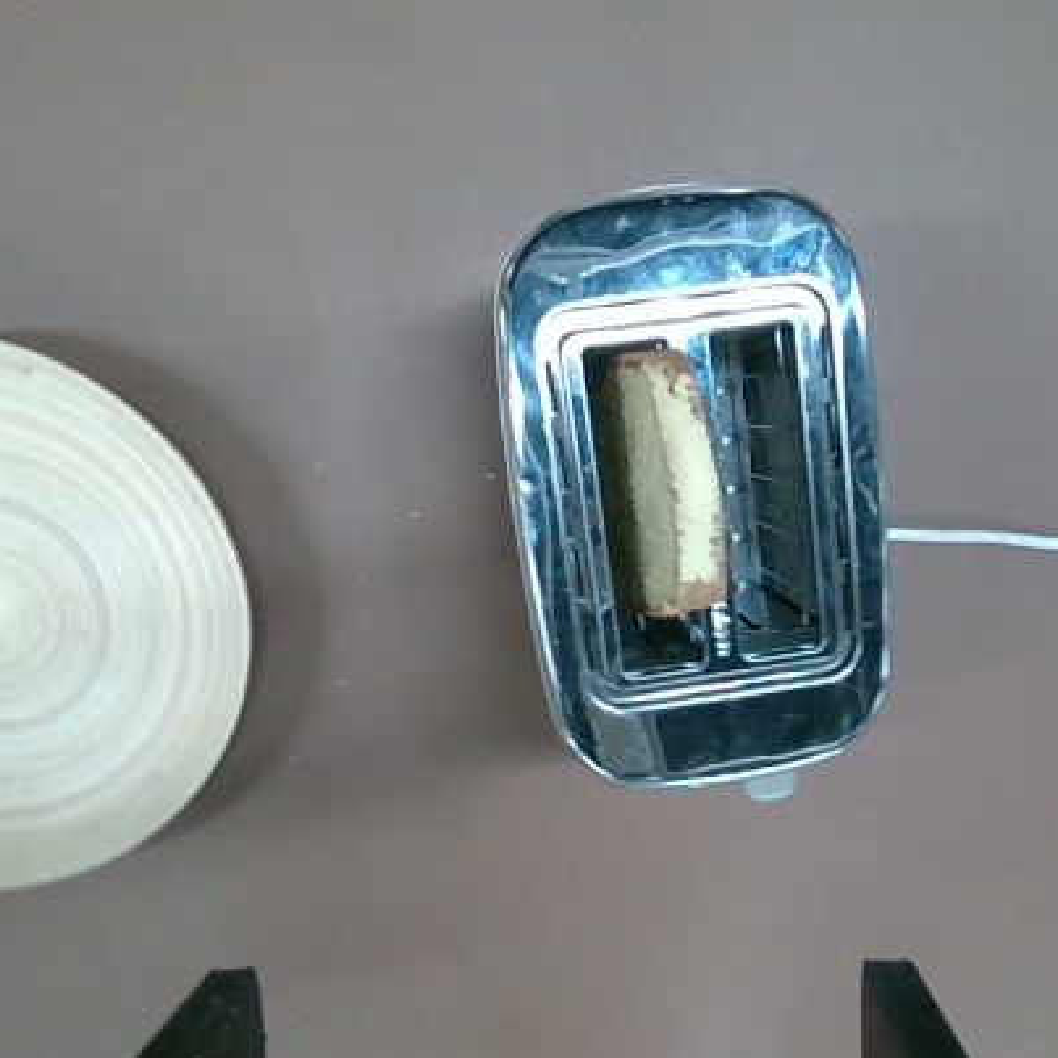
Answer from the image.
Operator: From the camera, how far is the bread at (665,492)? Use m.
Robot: Approx. 0.397 m.
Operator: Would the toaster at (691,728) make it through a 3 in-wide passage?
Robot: Nope.
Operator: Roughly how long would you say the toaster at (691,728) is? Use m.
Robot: Approx. 0.246 m.
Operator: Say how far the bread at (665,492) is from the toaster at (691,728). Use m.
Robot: Approx. 0.106 m.
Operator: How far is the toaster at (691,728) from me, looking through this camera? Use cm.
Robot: Approx. 43.9 cm.
